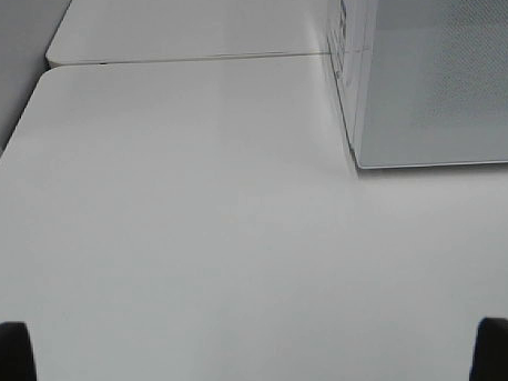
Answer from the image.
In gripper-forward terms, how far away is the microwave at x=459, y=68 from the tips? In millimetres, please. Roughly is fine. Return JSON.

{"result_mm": 364}

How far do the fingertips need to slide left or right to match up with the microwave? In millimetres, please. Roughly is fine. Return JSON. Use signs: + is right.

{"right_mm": 175}

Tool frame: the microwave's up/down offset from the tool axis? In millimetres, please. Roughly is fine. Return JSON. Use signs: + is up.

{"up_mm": 26}

